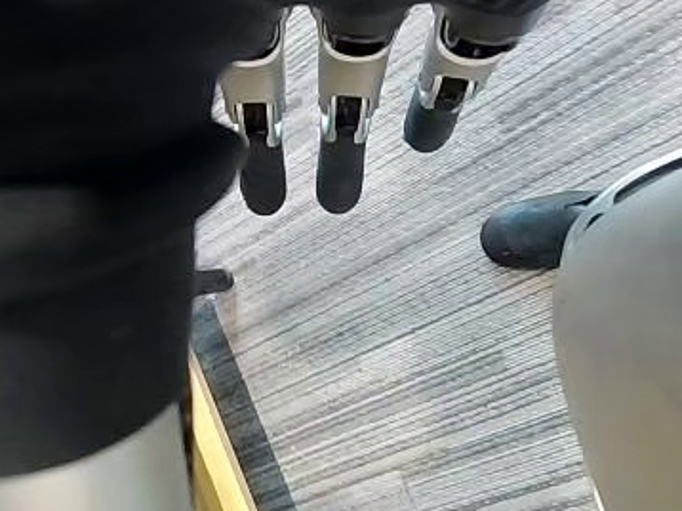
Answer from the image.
<question>Say whether the spot at [187, 265] sits closer to the lens than the spot at [425, 315] does. Format: JSON</question>
<answer>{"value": true}</answer>
<question>Say whether the spot at [490, 218] sits closer to the lens than the spot at [269, 391] does. Format: JSON</question>
<answer>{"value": true}</answer>
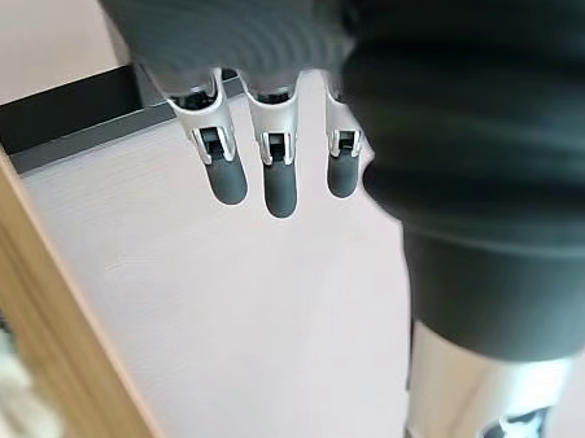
<question>Say whether the spot at [16, 103] sits closer to the lens than the spot at [127, 8] does. Format: JSON</question>
<answer>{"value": false}</answer>
<question>Say whether the spot at [557, 314] sits closer to the lens than the spot at [47, 346] does. Format: JSON</question>
<answer>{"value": true}</answer>
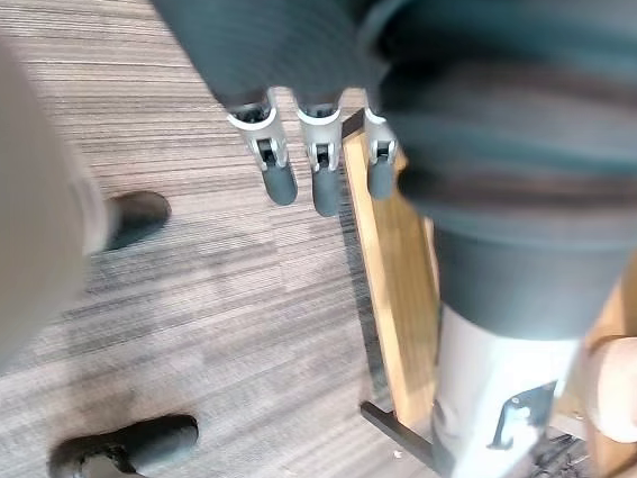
<question>Say whether the spot at [499, 337] sits closer to the lens than the spot at [253, 129] does. Format: JSON</question>
<answer>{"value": true}</answer>
<question>Say whether the spot at [401, 357] sits closer to the lens than the spot at [108, 123] does. Format: JSON</question>
<answer>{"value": false}</answer>
